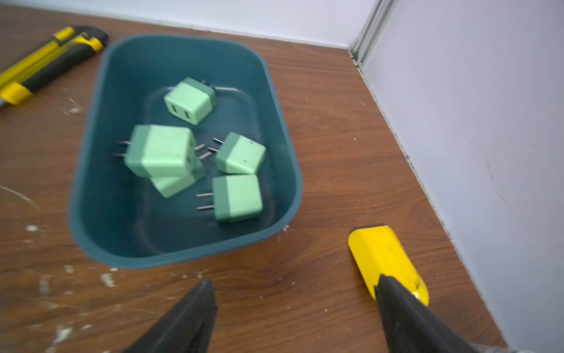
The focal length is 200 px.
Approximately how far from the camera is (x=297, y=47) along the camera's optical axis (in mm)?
474

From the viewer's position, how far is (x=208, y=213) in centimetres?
22.3

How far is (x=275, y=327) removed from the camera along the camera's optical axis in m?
0.19

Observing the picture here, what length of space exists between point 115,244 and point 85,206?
0.117ft

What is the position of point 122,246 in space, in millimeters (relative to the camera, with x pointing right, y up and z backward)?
(-144, -55, -168)

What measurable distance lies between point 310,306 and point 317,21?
493 mm

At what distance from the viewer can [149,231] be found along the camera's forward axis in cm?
19.9

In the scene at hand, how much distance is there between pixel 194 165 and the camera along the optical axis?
0.719 ft

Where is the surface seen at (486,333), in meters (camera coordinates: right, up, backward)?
(0.239, -0.178, -0.239)

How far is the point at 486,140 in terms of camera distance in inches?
10.29

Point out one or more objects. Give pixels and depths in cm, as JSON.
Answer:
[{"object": "yellow plastic scoop", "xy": [384, 260], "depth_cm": 22.7}]

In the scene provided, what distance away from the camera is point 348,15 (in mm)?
431

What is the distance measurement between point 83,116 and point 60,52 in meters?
0.10

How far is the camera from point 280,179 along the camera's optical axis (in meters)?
0.23

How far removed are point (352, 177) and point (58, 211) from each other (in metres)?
0.35

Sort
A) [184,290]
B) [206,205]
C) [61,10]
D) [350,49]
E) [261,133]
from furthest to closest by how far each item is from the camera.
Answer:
[350,49]
[61,10]
[261,133]
[206,205]
[184,290]

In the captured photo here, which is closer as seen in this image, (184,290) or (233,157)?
(184,290)

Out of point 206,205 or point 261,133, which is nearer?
point 206,205
